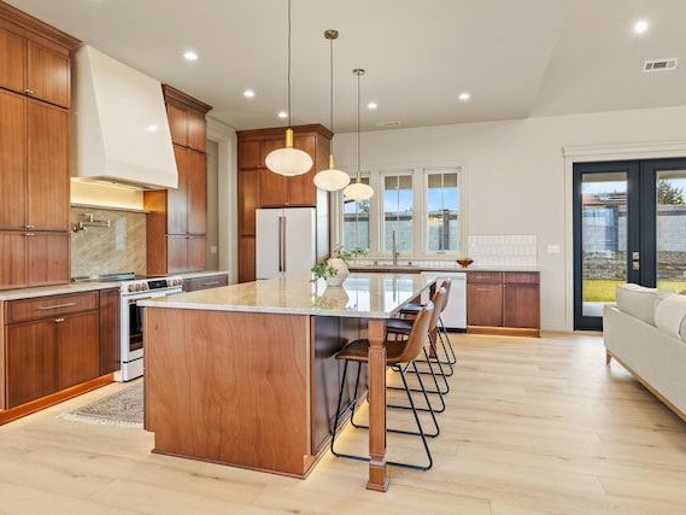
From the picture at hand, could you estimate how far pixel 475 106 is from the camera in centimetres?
580

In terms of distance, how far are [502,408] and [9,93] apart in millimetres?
4342

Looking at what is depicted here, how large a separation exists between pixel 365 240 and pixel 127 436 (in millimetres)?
4831

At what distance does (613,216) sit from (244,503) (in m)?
6.05

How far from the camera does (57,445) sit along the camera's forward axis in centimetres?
276

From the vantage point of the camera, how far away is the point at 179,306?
2496 millimetres

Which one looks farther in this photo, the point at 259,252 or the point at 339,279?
the point at 259,252

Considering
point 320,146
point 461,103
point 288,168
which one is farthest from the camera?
point 320,146

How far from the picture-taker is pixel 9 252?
339 cm

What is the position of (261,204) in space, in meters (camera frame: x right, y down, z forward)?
(-1.22, -0.79, 6.75)

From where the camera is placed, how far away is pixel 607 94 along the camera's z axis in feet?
18.9

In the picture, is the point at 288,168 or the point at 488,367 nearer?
the point at 288,168

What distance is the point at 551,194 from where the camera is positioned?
630 cm

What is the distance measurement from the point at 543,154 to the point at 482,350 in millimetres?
2976

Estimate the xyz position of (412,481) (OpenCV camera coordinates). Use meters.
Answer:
(0.35, 1.14, 2.32)

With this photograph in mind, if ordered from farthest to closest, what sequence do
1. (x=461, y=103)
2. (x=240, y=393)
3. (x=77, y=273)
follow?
(x=461, y=103), (x=77, y=273), (x=240, y=393)

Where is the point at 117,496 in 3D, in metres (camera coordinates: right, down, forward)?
(-1.08, 1.14, 2.18)

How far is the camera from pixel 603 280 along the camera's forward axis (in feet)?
20.5

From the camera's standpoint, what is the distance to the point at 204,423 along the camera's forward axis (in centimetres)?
252

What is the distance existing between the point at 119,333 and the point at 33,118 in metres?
1.88

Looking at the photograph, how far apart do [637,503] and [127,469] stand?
2539mm

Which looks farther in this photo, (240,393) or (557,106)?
(557,106)

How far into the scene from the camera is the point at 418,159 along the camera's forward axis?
6.84 meters
